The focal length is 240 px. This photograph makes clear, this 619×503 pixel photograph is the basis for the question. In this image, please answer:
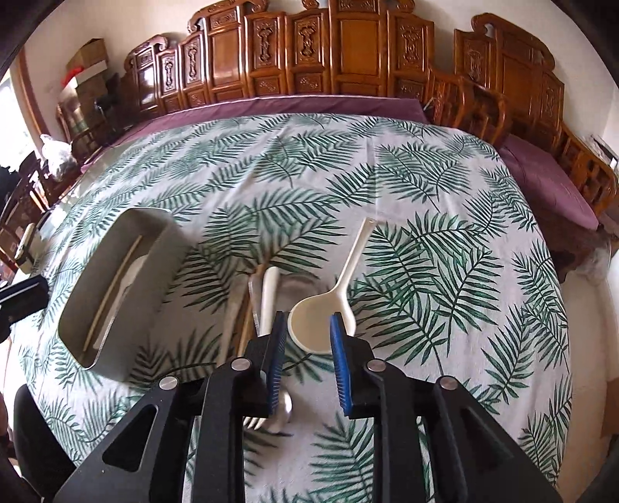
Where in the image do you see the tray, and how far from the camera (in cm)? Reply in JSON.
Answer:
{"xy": [116, 286], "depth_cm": 24.9}

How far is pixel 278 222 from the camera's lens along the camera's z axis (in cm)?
28.6

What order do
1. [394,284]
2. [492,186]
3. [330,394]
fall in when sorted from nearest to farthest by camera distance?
[330,394] → [394,284] → [492,186]

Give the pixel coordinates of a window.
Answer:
[11, 112]

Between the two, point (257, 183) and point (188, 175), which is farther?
point (188, 175)

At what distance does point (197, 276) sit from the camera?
251 millimetres

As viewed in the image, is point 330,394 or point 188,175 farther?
point 188,175

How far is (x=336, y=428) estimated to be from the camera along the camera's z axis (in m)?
0.156

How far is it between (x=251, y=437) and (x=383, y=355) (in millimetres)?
133

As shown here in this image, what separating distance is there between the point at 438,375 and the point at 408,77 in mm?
1161

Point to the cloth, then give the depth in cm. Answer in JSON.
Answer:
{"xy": [424, 193], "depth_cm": 30.1}

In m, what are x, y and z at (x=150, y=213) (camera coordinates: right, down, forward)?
(-0.206, -0.063, 0.259)

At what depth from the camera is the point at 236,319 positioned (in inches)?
8.46

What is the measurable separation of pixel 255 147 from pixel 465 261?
39.8cm

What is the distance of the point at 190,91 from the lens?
1.042 meters

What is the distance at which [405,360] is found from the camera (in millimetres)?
183

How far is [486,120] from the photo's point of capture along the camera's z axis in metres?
0.491

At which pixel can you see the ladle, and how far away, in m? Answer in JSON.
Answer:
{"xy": [320, 321], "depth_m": 0.194}

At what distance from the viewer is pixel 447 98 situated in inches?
21.14

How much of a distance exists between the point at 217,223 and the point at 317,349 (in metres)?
0.213

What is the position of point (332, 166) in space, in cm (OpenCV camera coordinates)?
(3.8, -14.8, 35.0)
